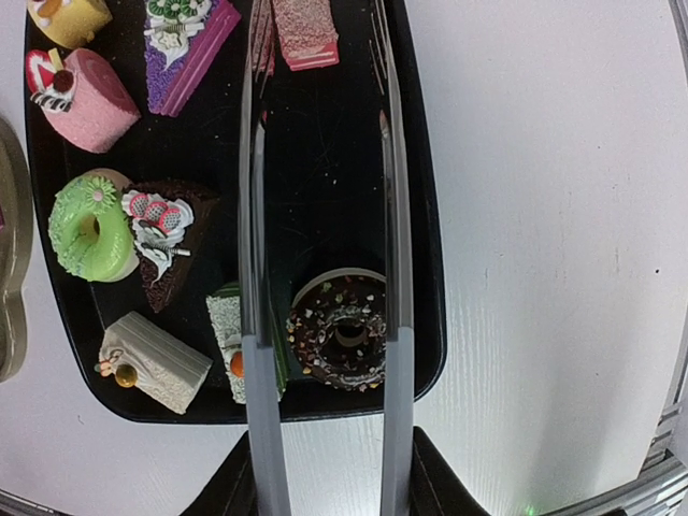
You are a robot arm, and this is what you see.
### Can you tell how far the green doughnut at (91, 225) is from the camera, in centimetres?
19.4 centimetres.

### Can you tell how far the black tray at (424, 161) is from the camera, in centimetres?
17.2 centimetres.

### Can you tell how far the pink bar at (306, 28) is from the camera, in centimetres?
15.0 centimetres.

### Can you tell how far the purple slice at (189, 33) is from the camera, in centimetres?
15.0 centimetres.

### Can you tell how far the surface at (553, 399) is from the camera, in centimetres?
22.6 centimetres.

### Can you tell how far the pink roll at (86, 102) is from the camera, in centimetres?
15.0 centimetres.

